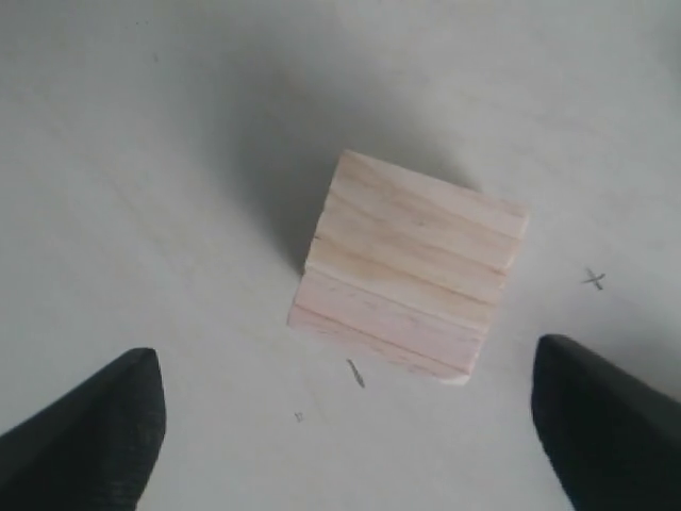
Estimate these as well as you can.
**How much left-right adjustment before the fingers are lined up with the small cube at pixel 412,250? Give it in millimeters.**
right: 22

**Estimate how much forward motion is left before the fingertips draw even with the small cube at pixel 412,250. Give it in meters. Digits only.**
0.051

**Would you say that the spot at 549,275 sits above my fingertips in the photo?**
yes

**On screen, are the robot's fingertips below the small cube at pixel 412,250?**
yes

